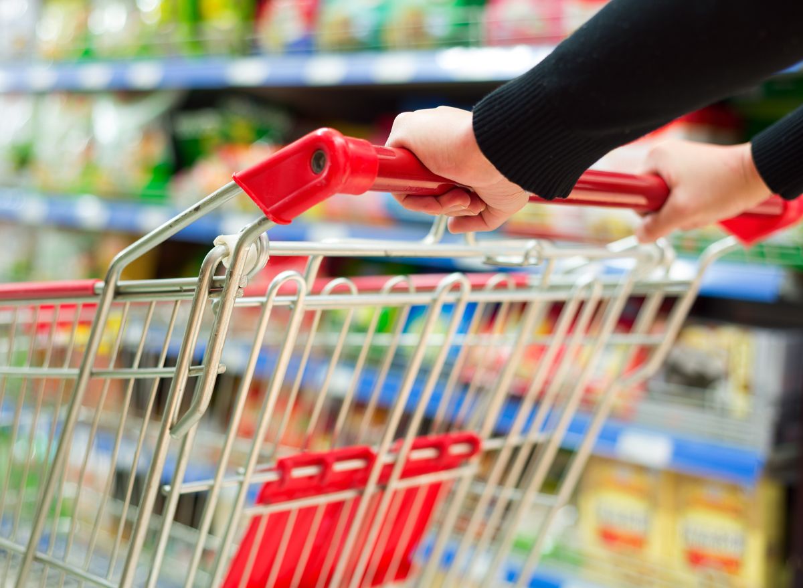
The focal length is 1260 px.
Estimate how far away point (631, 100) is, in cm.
109.7
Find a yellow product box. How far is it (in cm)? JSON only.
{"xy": [626, 512], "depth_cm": 225.7}
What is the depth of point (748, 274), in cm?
204.3
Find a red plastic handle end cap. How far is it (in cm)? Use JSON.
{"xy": [308, 173], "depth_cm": 111.6}
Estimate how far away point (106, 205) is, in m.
2.969
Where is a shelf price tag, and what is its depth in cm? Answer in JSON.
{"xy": [645, 447], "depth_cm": 213.2}
